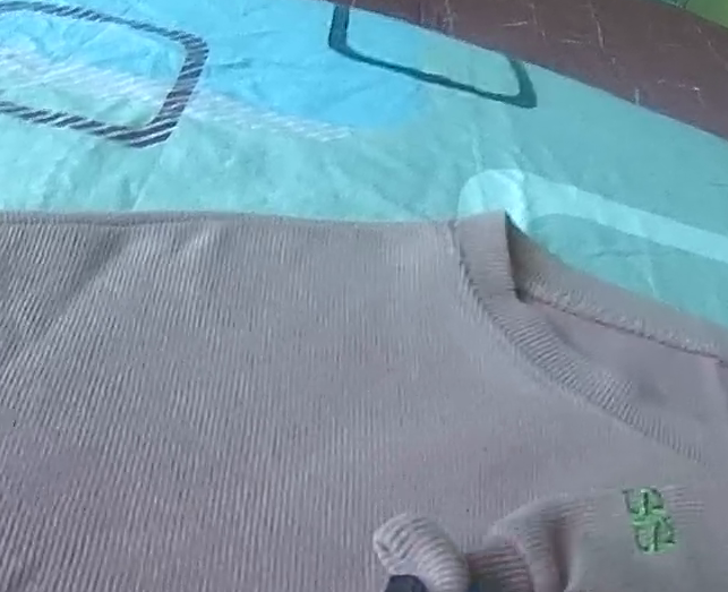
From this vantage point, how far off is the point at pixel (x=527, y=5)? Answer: about 1364 millimeters
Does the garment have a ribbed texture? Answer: Yes, its fabric is covered in fine ribbed lines.
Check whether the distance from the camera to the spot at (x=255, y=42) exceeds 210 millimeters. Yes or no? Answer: yes
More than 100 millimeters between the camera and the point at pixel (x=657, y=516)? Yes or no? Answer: yes
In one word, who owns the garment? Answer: Unknown
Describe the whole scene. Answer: A greyish-pink ribbed garment with a round neckline and a small green mark lies spread out on a teal and blue patterned cloth. The cloth is printed with rounded rectangular outlines, some of them striped. A dark reddish-brown surface shows beyond it at the top right.
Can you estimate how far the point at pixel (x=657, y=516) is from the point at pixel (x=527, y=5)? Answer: about 1301 millimeters
